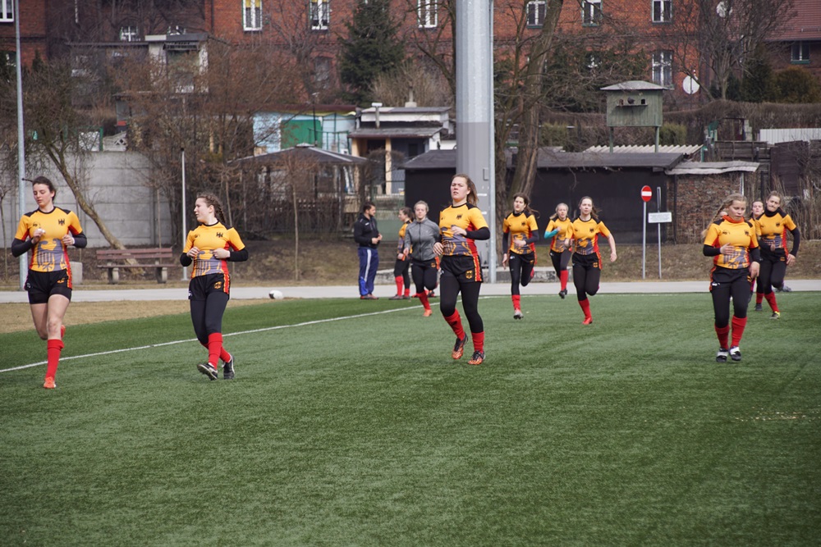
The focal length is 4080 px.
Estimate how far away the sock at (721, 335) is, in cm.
3780.0
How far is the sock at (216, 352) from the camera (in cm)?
3460.0
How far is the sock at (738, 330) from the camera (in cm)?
3810.0
